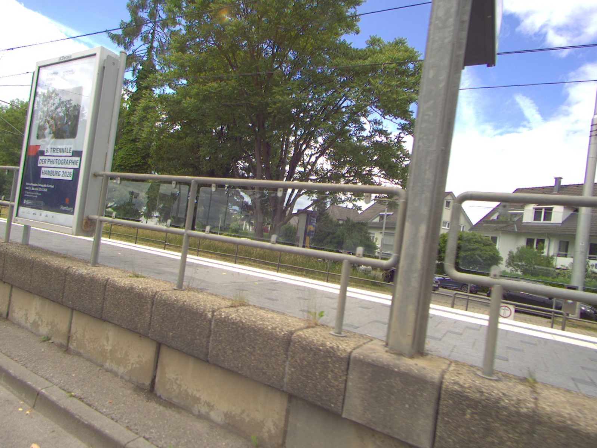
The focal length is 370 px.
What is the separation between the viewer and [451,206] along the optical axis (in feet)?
6.83

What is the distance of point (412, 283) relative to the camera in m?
2.05

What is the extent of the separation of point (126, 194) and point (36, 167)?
24321mm

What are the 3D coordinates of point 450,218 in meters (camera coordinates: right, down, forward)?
(0.84, -0.03, 2.07)

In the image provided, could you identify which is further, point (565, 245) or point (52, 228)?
point (565, 245)

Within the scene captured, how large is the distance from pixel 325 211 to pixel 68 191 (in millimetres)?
63733

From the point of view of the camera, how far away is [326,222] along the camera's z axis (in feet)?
221

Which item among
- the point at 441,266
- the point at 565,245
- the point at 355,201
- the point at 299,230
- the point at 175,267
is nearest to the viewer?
the point at 441,266

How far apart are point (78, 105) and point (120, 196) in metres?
25.2

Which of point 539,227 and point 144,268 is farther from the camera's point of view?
point 539,227

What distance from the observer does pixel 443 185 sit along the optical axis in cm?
213

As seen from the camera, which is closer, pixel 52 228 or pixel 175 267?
pixel 52 228

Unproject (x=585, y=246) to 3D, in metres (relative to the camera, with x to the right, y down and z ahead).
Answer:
(9.36, 0.74, 12.42)

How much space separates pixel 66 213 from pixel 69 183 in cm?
31

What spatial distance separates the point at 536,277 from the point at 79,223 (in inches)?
1334

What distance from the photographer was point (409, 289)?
205 cm

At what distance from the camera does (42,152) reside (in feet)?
13.4

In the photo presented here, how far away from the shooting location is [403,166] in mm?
18394

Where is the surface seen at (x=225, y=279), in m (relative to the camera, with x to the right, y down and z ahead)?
(-0.82, 0.60, 4.09)

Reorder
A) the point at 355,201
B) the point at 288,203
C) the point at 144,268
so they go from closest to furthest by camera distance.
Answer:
the point at 144,268
the point at 355,201
the point at 288,203

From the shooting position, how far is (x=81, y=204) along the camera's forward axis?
11.8ft

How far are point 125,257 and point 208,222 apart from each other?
25431 millimetres

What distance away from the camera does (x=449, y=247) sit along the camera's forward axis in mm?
2040
